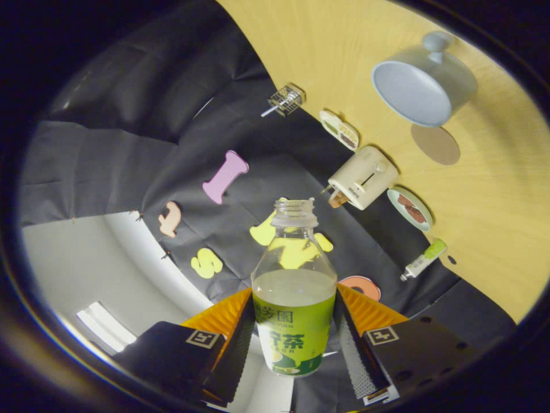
What depth would a depth sensor at the camera report for pixel (321, 332)? Reply in plain English. The distance between the camera and pixel (321, 332) comes out to 101 millimeters.
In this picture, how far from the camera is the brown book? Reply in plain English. No brown book in view, so I can't say.
Looking at this photo, what's the depth of pixel (191, 170)? Reply in plain English. The depth of pixel (191, 170) is 972 millimeters.
